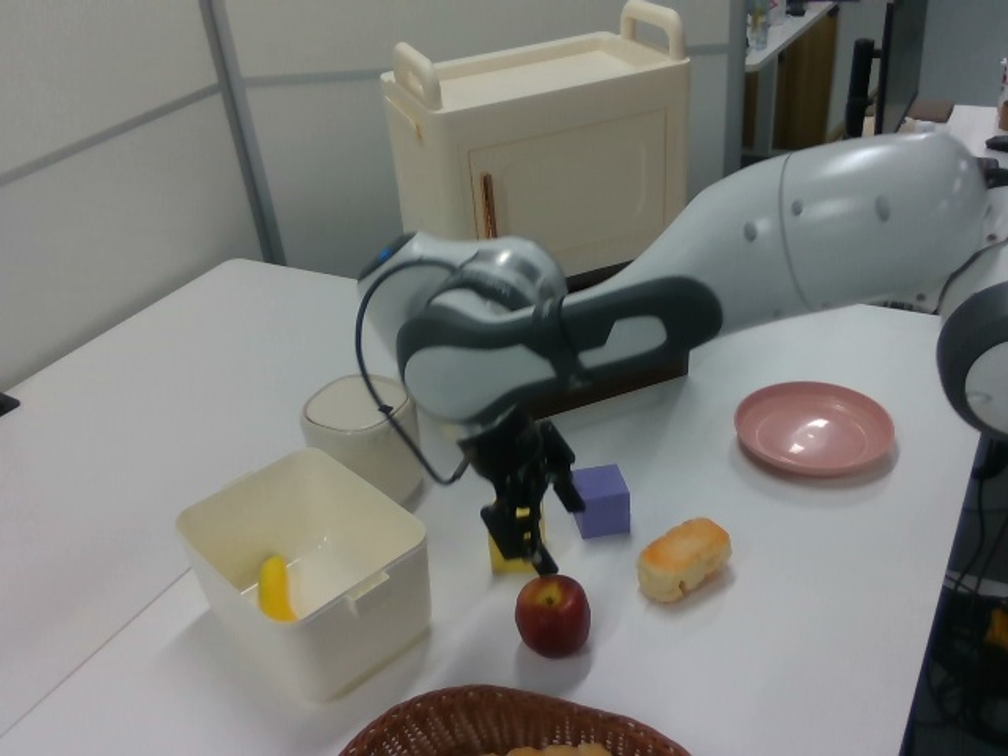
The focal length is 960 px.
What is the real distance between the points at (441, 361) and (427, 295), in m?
0.123
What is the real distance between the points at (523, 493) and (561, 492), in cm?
9.4
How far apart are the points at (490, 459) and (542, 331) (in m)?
0.240
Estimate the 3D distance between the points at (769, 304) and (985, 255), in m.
0.133
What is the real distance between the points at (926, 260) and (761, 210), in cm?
10.6
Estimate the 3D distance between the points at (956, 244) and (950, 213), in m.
0.022
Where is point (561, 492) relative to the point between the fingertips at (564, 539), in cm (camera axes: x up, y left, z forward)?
4.5, 0.2, 2.4
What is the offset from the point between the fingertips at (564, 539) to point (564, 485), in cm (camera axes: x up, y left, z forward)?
5.2, -0.1, 1.7
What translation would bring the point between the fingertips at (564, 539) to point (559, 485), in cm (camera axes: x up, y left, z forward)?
5.2, 0.4, 2.0
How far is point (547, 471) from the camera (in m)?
0.945
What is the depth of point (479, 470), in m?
0.904
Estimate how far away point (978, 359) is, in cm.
55.5
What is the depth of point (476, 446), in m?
0.890
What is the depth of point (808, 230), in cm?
60.9
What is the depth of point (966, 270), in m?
0.605
